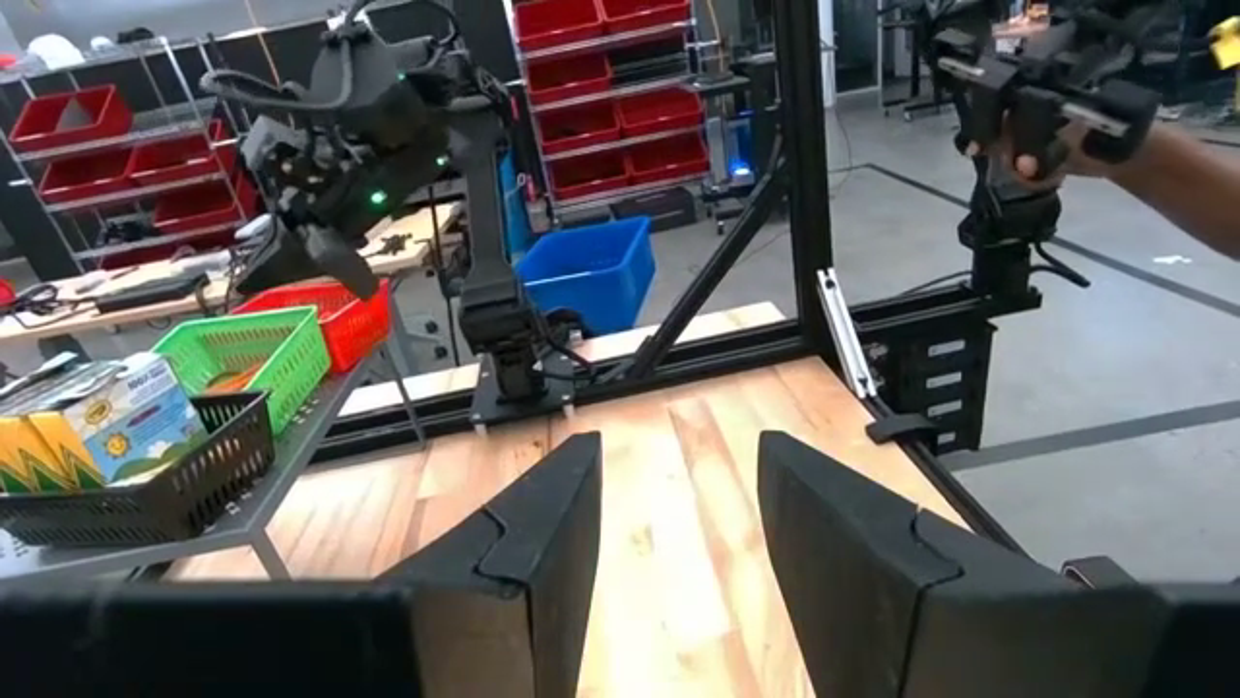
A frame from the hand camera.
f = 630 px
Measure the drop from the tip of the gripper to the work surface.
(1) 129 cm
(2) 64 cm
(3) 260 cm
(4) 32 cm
4

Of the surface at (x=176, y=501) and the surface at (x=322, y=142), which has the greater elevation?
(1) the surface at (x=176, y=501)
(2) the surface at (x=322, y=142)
2

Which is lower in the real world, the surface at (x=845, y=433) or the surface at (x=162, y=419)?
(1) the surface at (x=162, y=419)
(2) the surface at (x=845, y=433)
2

